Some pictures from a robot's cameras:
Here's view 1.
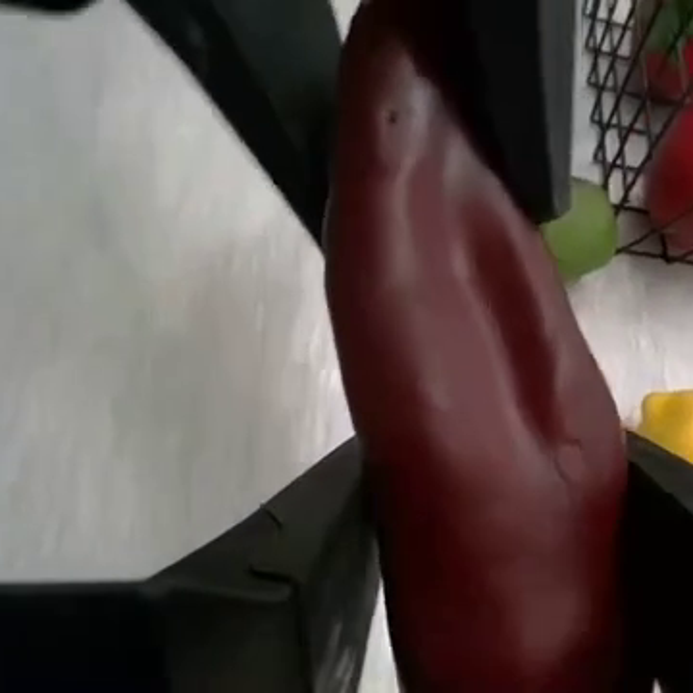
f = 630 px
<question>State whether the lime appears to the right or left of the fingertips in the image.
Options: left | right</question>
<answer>right</answer>
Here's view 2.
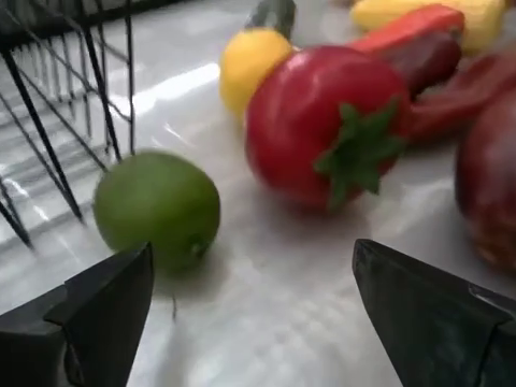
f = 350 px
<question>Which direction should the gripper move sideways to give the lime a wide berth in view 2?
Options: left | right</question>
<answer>right</answer>
